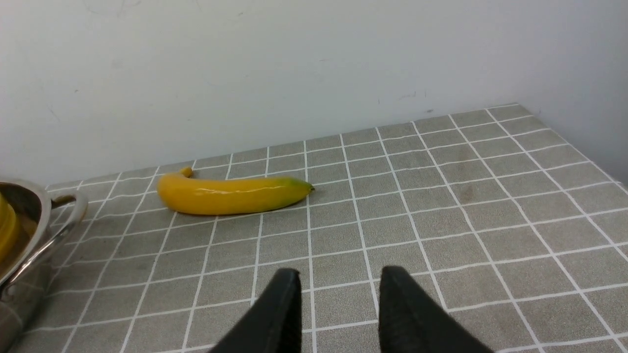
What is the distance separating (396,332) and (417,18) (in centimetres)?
47.9

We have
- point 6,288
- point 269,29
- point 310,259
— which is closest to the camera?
point 6,288

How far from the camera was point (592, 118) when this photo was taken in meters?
0.592

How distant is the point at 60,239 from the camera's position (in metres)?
0.350

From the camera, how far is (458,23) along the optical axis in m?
0.517

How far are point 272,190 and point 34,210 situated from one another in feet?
0.719

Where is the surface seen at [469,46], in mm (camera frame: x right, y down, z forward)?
(185, -155, 534)

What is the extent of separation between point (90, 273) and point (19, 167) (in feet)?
0.898

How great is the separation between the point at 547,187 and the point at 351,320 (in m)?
0.232

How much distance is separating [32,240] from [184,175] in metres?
0.199

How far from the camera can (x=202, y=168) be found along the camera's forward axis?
0.568 meters

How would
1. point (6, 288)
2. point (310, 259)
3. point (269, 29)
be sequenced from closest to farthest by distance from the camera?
point (6, 288)
point (310, 259)
point (269, 29)

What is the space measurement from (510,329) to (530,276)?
54mm

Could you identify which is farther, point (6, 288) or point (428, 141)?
point (428, 141)

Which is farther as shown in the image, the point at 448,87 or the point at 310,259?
the point at 448,87

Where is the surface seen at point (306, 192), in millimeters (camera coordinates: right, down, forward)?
(-8, 17, 464)

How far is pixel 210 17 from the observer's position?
50.4cm

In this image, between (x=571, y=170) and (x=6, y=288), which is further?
(x=571, y=170)

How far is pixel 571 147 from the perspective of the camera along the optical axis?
468 millimetres

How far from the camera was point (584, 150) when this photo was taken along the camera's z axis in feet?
2.031

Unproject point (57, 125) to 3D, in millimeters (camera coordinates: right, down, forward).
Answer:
(-321, -64, 571)

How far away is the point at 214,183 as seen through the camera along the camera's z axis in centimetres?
46.8

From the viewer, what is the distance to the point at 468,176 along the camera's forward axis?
0.452 metres
